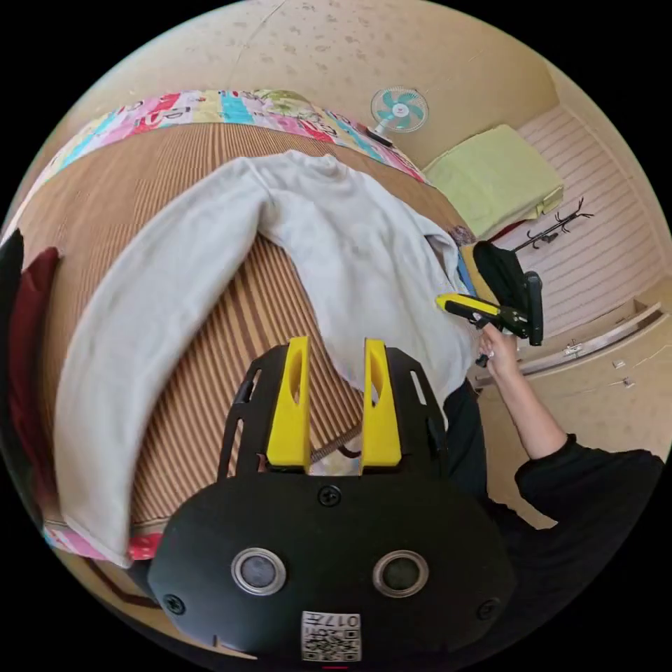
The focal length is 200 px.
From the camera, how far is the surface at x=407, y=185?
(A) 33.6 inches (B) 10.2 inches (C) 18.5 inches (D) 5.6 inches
(A)
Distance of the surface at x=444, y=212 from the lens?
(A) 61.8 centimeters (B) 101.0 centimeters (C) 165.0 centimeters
(B)
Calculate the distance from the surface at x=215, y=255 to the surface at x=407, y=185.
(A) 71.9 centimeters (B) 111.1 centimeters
(B)
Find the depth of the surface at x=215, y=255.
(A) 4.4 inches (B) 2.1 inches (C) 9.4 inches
(C)
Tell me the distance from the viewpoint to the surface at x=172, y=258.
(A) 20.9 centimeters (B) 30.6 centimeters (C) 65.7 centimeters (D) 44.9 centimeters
(A)
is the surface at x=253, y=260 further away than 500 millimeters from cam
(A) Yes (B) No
(B)
